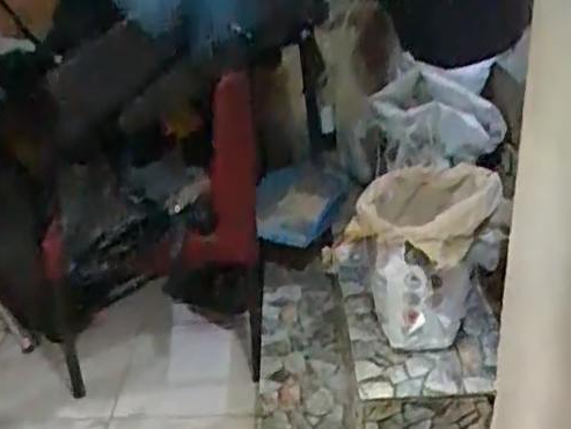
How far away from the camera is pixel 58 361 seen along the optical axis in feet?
7.139

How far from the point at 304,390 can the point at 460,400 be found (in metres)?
0.384

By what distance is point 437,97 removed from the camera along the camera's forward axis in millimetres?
1666

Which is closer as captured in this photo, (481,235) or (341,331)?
(481,235)

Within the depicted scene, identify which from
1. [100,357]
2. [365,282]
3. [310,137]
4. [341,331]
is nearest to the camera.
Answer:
[365,282]

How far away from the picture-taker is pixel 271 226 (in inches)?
83.10

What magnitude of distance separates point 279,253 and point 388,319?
1.578 ft

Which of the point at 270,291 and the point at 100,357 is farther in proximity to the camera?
the point at 100,357

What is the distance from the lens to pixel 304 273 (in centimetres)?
181.2

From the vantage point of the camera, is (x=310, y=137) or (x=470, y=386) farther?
(x=310, y=137)

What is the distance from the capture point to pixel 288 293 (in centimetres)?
184.3

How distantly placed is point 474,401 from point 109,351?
122.8cm

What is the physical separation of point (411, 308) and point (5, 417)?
1.086 meters

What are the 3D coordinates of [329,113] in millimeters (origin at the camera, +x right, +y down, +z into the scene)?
(123, -285, 2038)

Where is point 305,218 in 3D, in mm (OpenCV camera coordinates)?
(59, 12, 2170)

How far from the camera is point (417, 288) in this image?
1.379 meters

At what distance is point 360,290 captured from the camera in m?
1.590

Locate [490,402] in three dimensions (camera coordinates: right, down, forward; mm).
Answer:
(384, 353, 1375)

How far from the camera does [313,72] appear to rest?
5.498 ft

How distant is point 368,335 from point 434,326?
152 millimetres

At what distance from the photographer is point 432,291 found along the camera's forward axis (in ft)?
4.471

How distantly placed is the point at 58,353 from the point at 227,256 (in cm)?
67.5

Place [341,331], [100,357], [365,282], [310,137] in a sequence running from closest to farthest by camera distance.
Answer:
[365,282] < [341,331] < [310,137] < [100,357]
